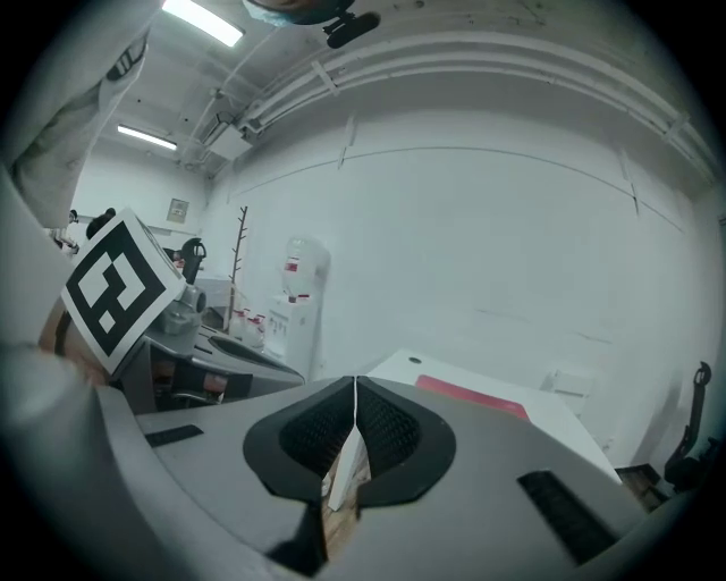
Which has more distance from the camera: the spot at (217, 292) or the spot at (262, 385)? the spot at (217, 292)
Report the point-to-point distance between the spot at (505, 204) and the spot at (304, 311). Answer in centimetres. 153.9 cm
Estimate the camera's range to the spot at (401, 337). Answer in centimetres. 107.5 cm
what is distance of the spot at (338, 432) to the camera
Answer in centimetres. 8.5 cm
